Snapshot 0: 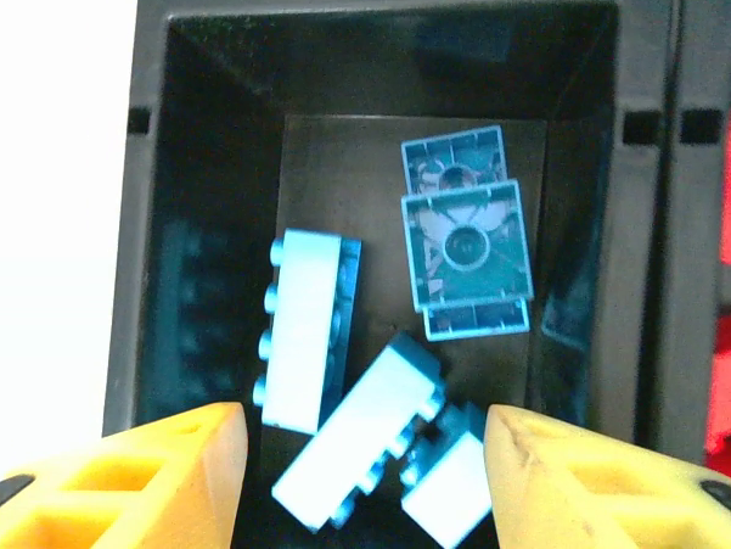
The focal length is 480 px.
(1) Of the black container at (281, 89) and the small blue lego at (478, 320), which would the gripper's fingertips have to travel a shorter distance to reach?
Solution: The small blue lego.
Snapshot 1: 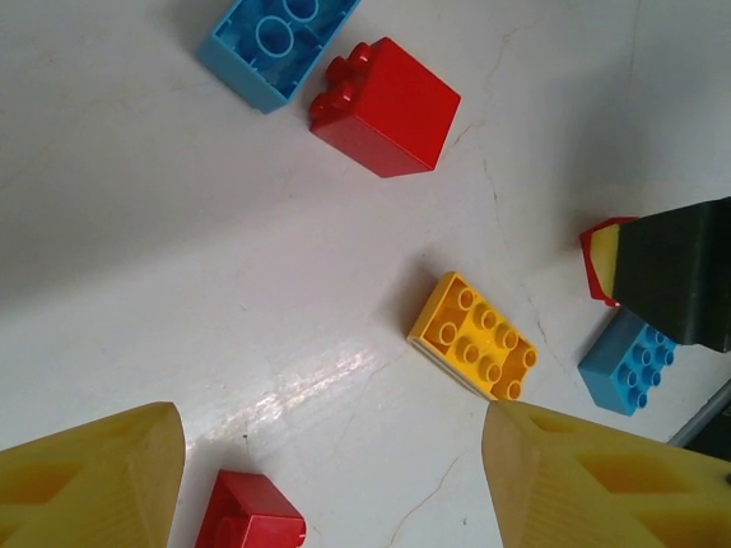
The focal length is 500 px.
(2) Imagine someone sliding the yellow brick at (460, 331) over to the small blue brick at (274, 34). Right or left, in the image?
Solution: Left.
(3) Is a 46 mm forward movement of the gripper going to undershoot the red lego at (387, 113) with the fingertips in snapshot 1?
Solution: Yes.
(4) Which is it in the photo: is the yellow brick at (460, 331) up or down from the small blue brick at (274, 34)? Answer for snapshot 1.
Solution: Down.
